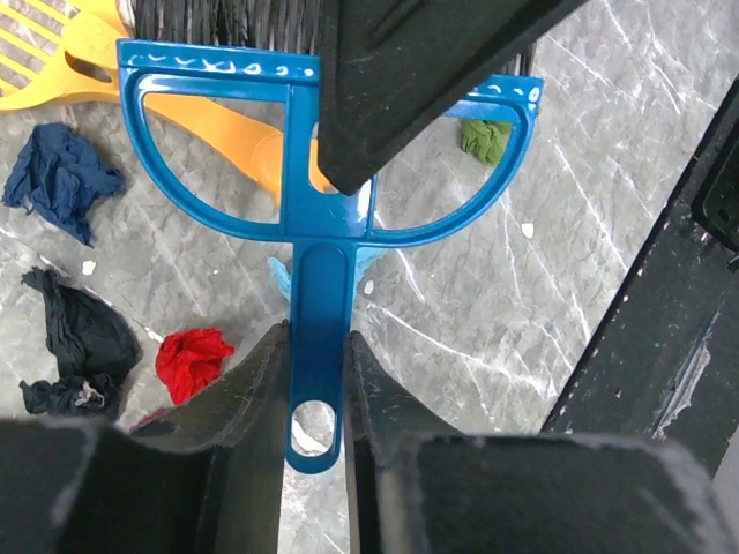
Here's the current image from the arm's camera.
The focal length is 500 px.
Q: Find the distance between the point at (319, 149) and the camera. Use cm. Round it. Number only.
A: 13
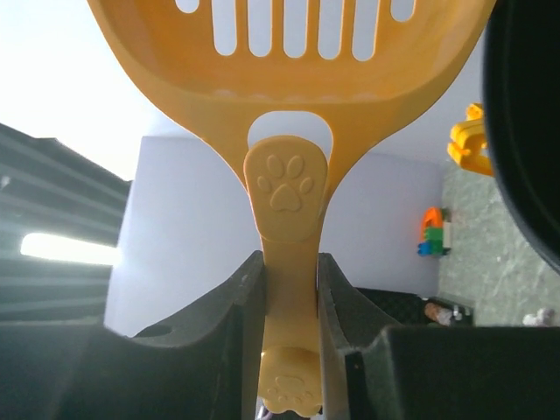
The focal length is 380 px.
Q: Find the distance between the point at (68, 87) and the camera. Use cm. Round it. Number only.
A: 94
